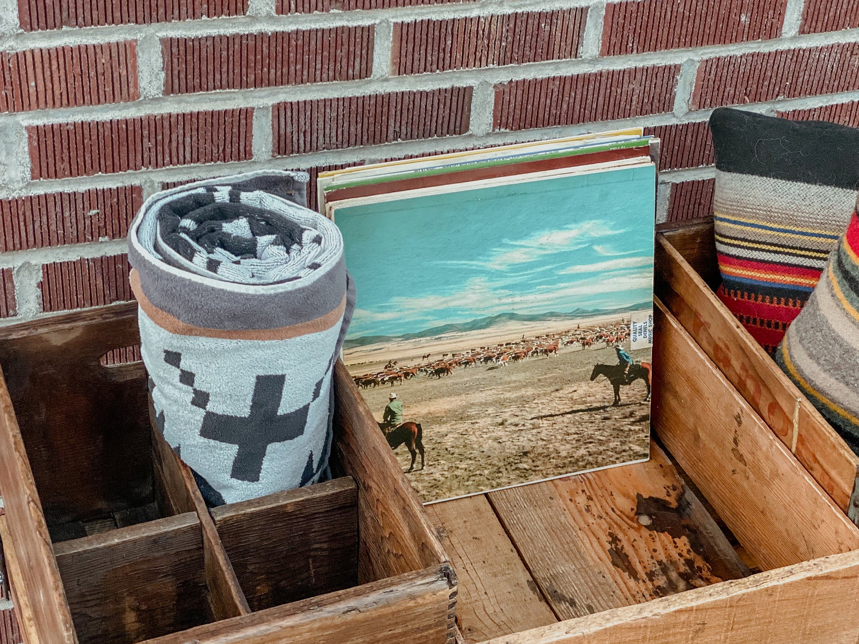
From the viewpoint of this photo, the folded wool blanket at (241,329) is 158 cm away.
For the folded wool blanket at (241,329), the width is 19 cm.
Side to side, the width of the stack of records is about 31 cm.
